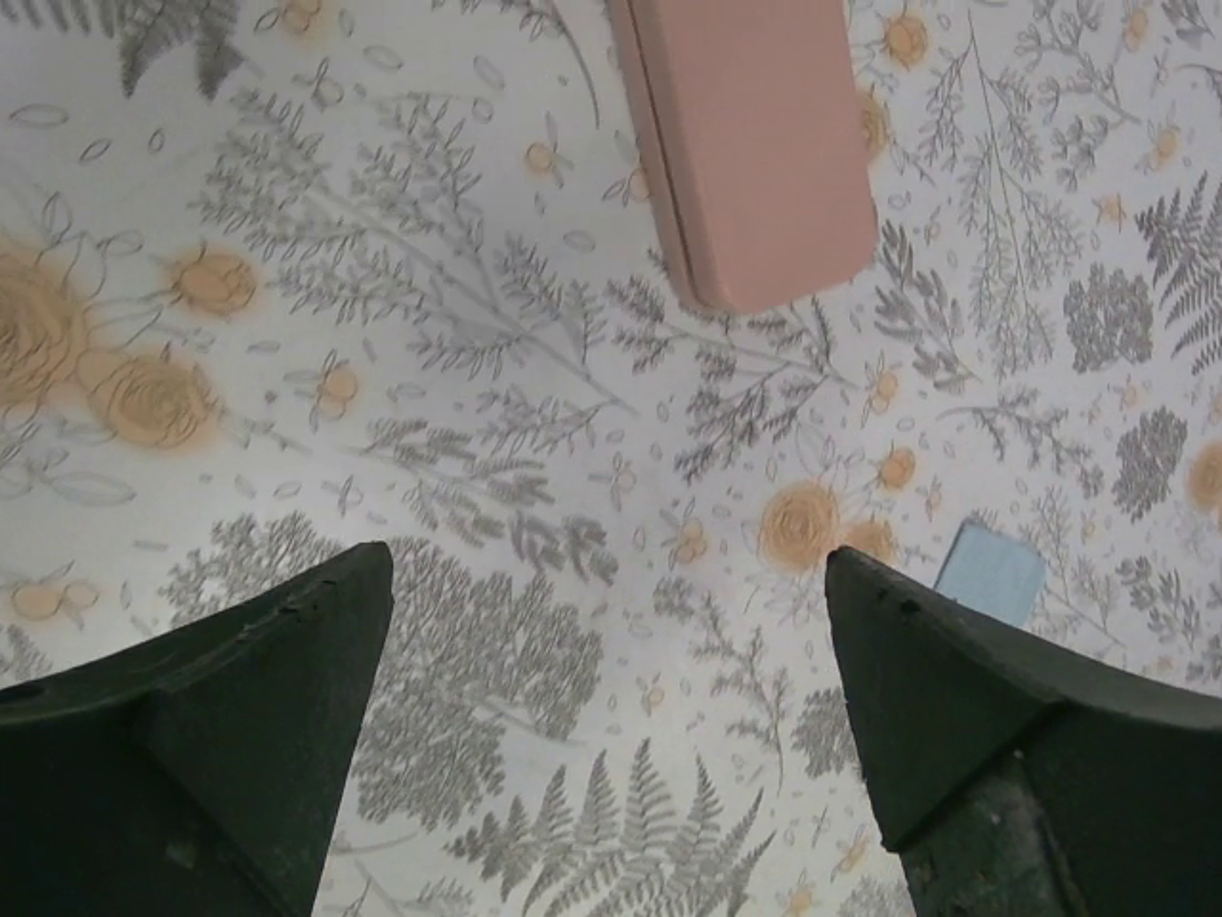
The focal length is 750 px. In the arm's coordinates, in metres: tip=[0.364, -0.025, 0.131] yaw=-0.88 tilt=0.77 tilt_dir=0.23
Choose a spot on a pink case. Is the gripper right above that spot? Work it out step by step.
Pink case: at (739, 85)
Where the gripper would land: (468, 458)
Offset right in the picture ≈ 0.079 m
Offset up in the picture ≈ 0.121 m
Picture right, in the arm's axes = (cos(yaw), sin(yaw)) = (cos(-0.88), sin(-0.88)) = (0.637, -0.771)
Picture up, in the arm's axes = (-sin(yaw), cos(yaw)) = (0.771, 0.637)
Move = offset right * picture right + offset up * picture up = 0.079 * (0.637, -0.771) + 0.121 * (0.771, 0.637) = (0.144, 0.016) m
New position = tip + move = (0.364, -0.025) + (0.144, 0.016) = (0.508, -0.009) m
Length of the move = sqrt(0.144^2 + 0.016^2) = 0.145 m
Lined up (within 0.02 m)? 0.145 >= 0.02, so no
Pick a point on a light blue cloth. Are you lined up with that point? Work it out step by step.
Light blue cloth: at (990, 574)
Where the gripper would land: (468, 458)
Offset right in the picture ≈ 0.259 m
Offset up in the picture ≈ -0.073 m
Picture right, in the arm's axes = (cos(yaw), sin(yaw)) = (cos(-0.88), sin(-0.88)) = (0.637, -0.771)
Picture up, in the arm's axes = (-sin(yaw), cos(yaw)) = (0.771, 0.637)
Move = offset right * picture right + offset up * picture up = 0.259 * (0.637, -0.771) + (-0.073) * (0.771, 0.637) = (0.109, -0.246) m
New position = tip + move = (0.364, -0.025) + (0.109, -0.246) = (0.473, -0.271) m
Length of the move = sqrt(0.109^2 + (-0.246)^2) = 0.269 m
Lined up (within 0.02 m)? 0.269 >= 0.02, so no
